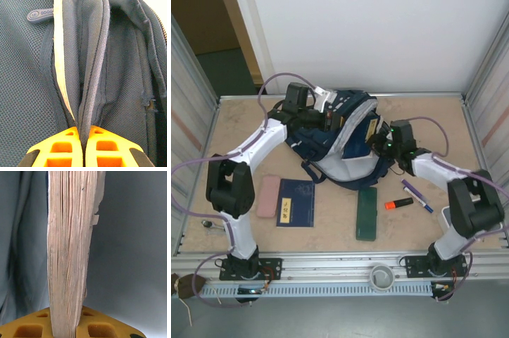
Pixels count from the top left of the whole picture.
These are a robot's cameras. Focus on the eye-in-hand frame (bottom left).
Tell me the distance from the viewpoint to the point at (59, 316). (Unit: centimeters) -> 6.6 centimeters
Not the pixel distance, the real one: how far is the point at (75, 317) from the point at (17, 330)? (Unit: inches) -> 1.0 inches
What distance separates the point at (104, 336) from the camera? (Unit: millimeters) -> 76 millimeters
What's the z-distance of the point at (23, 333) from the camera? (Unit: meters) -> 0.071 meters
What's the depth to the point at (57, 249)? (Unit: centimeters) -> 6.5 centimeters
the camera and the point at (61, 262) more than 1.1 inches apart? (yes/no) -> yes
